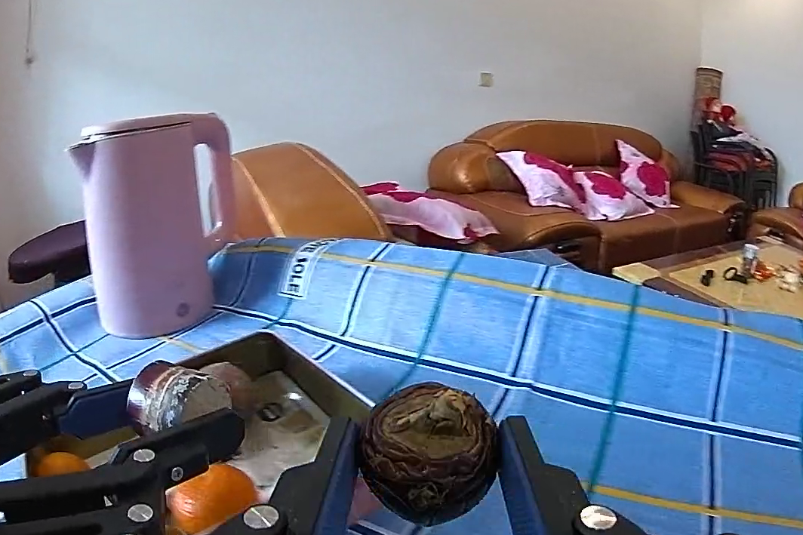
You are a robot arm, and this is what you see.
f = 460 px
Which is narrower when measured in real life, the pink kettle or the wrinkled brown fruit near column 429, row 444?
wrinkled brown fruit
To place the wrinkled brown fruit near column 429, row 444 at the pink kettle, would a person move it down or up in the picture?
up
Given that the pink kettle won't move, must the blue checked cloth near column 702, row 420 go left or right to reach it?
left
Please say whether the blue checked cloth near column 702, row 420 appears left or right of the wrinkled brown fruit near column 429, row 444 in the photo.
right
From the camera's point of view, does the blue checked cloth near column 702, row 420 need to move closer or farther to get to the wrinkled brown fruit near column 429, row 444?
closer
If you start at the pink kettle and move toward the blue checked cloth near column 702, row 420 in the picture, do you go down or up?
down
